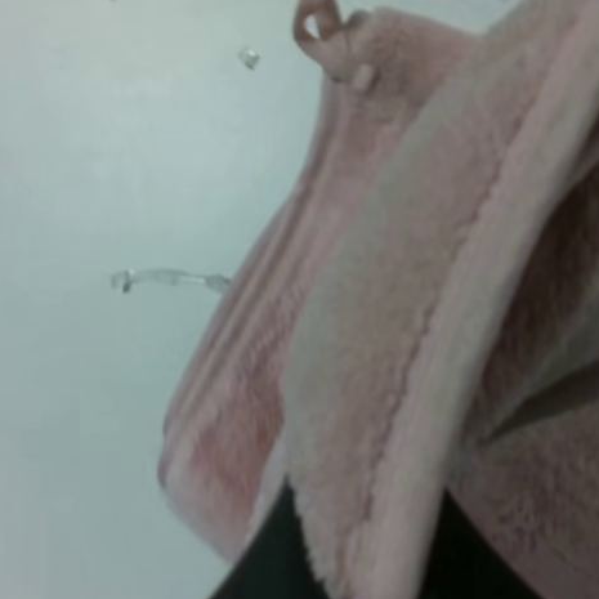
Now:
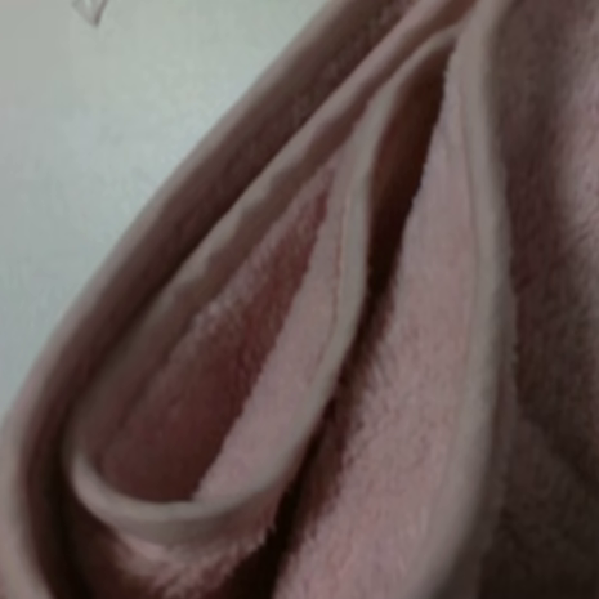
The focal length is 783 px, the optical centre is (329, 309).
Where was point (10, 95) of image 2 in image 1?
[56, 49]
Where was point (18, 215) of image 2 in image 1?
[61, 131]
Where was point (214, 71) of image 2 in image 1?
[196, 34]
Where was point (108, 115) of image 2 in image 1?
[124, 63]
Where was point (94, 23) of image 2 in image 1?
[114, 0]
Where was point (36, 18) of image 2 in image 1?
out of view
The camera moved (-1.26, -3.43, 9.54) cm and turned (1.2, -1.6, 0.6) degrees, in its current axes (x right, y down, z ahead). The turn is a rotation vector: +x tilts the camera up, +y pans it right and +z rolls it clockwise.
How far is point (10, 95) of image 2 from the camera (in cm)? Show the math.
In image 1: (56, 49)
Lens distortion: small
Corrected for the turn = (56, 49) rotated by (-1.2, 1.6, -0.6) degrees = (79, 72)
Shift in x = 79 - 10 = 69 px
Pixels from centre = 79 - 329 = -250 px
Depth = (focal length * move right - pixels from centre * move ahead) / shift = (783 * (-1.26) - (-250) * 9.54) / 69 = (-986.58 - (-2385)) / 69 = 1398.42 / 69 = 20.3 cm
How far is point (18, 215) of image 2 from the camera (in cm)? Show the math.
In image 1: (61, 131)
Lens distortion: small
Corrected for the turn = (61, 131) rotated by (-1.2, 1.6, -0.6) degrees = (85, 152)
Shift in x = 85 - 18 = 67 px
Pixels from centre = 85 - 329 = -244 px
Depth = (focal length * move right - pixels from centre * move ahead) / shift = (783 * (-1.26) - (-244) * 9.54) / 67 = (-986.58 - (-2327.76)) / 67 = 1341.18 / 67 = 20.0 cm
